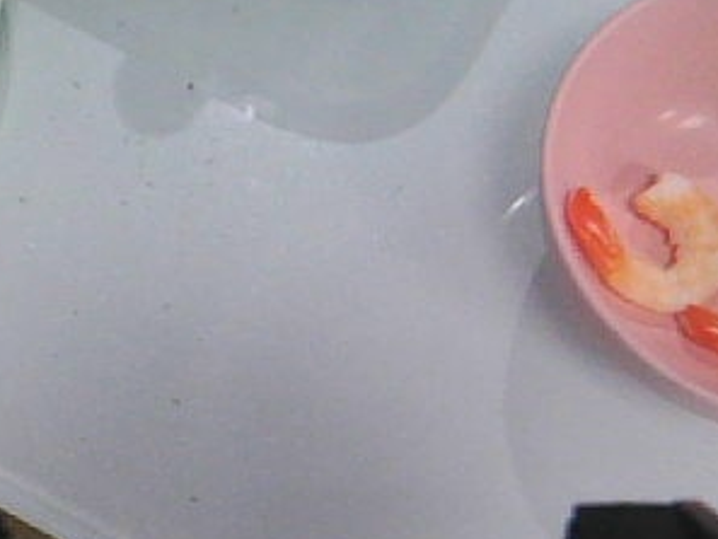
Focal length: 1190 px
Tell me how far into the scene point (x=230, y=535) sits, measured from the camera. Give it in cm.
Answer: 33.7
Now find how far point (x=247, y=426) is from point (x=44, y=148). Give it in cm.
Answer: 11.2
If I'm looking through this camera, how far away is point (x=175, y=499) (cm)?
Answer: 33.9
